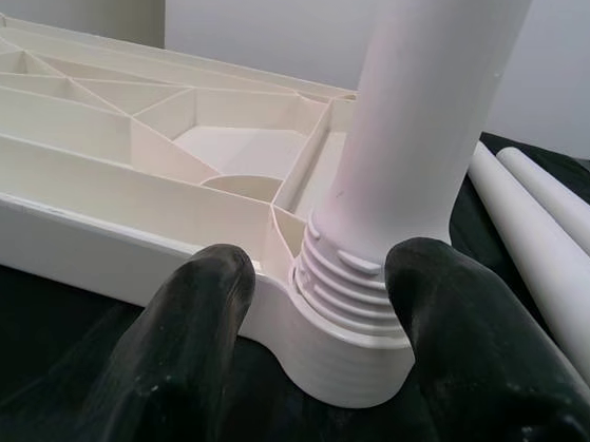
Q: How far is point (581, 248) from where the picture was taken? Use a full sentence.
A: Point (581, 248) appears at a camera distance of 0.226 m.
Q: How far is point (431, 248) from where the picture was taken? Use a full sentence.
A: Point (431, 248) appears at a camera distance of 0.094 m.
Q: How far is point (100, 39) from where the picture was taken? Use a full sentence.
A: Point (100, 39) appears at a camera distance of 0.384 m.
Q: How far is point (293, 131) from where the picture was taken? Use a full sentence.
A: Point (293, 131) appears at a camera distance of 0.352 m.
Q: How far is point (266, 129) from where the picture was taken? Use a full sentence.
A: Point (266, 129) appears at a camera distance of 0.350 m.
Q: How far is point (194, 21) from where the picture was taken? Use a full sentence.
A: Point (194, 21) appears at a camera distance of 0.526 m.
